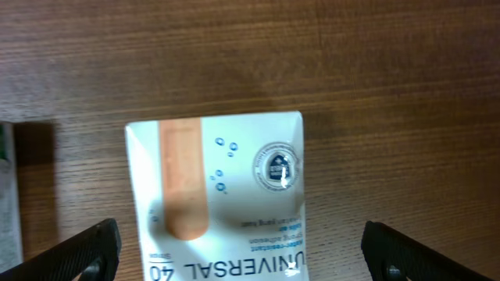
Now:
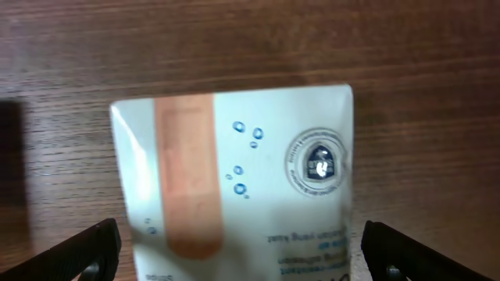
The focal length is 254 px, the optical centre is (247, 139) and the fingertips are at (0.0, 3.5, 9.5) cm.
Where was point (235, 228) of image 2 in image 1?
[217, 216]
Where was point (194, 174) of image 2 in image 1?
[187, 176]
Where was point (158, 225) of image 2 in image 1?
[159, 215]
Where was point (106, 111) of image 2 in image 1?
[122, 130]
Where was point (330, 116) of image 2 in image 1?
[285, 134]
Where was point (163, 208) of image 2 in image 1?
[164, 201]
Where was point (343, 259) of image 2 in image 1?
[298, 239]
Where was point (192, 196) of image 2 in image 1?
[185, 192]
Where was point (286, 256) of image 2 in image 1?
[255, 237]
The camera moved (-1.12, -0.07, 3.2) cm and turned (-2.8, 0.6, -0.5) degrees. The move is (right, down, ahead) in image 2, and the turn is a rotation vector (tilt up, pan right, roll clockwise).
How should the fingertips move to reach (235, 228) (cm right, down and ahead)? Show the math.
Match in image 1: (217, 216)
Lens distortion: small
With the camera's turn undone = (217, 216) rotated by (2.8, -0.6, 0.5) degrees = (214, 202)
Parallax in y = 202 − 228 = -26 px
Pixels from centre = 202 − 139 = 63 px
Depth = (focal length × move down − pixels from centre × move ahead) / parallax = (254 × (-0.07) − 63 × 3.2) / (-26) = (-17.78 − 201.6) / (-26) = -219.38 / (-26) = 8.4 cm
Right of the camera = (x − centre x) × depth / focal length = (235 − 247) × 8.4 / 254 = -0.4 cm
Down from the camera = (y − centre y) × depth / focal length = (228 − 139) × 8.4 / 254 = 2.9 cm
From the fingertips = (right, down, depth) − fingertips = (-0.4, 2.9, 8.4) − (0.0, 3.5, 9.5) = (-0.4, -0.6, -1.1) cm
Is that point where the fingertips would close? yes
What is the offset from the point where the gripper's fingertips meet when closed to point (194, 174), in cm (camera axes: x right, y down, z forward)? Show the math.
Match in image 1: (187, 176)
Lens distortion: small
With the camera's turn undone = (187, 176) rotated by (2.8, -0.6, 0.5) degrees = (184, 163)
Parallax in y = 163 − 174 = -11 px
Pixels from centre = 163 − 139 = 24 px
Depth = (focal length × move down − pixels from centre × move ahead) / parallax = (254 × (-0.07) − 24 × 3.2) / (-11) = (-17.78 − 76.8) / (-11) = -94.58 / (-11) = 8.6 cm
Right of the camera = (x − centre x) × depth / focal length = (194 − 247) × 8.6 / 254 = -1.8 cm
Down from the camera = (y − centre y) × depth / focal length = (174 − 139) × 8.6 / 254 = 1.2 cm
From the fingertips = (right, down, depth) − fingertips = (-1.8, 1.2, 8.6) − (0.0, 3.5, 9.5) = (-1.8, -2.3, -0.9) cm
Is that point where the fingertips would close? no
